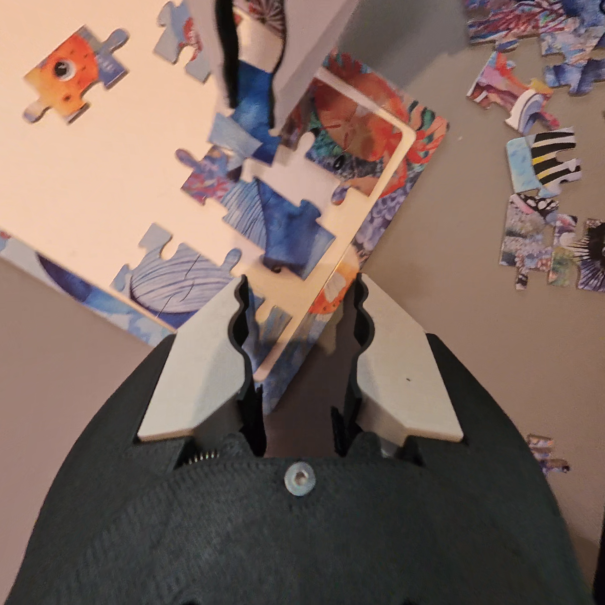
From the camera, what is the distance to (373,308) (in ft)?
0.340

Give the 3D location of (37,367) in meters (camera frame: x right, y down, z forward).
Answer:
(-0.158, 0.039, 0.152)

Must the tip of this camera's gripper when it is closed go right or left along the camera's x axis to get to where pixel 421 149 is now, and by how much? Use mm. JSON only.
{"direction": "right", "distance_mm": 75}

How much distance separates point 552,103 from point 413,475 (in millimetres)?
245

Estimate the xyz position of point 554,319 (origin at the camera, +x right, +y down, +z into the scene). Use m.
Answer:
(0.167, 0.011, 0.168)

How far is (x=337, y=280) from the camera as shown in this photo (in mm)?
161

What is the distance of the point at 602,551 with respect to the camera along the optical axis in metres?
0.171

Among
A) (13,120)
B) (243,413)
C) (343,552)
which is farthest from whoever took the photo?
(13,120)

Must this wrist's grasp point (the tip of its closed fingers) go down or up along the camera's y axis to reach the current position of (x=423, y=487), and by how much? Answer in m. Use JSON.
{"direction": "down", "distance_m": 0.050}

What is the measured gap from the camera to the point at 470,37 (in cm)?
16.2

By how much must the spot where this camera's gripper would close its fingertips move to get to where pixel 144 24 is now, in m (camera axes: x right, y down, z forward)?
(-0.095, -0.151, 0.000)

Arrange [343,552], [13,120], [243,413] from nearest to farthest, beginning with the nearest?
[343,552] → [243,413] → [13,120]

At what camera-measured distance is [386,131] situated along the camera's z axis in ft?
0.527

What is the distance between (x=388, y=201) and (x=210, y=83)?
5.15 inches

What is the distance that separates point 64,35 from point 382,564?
273mm

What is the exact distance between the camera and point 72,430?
0.153 metres

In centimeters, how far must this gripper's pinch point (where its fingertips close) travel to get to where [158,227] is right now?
9.3

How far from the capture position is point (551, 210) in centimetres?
16.7

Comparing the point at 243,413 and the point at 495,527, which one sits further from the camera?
the point at 243,413

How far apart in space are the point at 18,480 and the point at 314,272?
21.7 centimetres

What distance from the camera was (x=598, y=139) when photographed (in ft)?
0.549

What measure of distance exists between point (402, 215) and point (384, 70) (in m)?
0.091

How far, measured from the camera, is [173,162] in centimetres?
15.4

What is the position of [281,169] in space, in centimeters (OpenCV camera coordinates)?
(-1.3, -8.3, 15.8)

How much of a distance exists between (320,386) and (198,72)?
20.6cm

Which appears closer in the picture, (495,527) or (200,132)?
(495,527)

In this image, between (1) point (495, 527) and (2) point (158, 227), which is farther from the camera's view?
(2) point (158, 227)
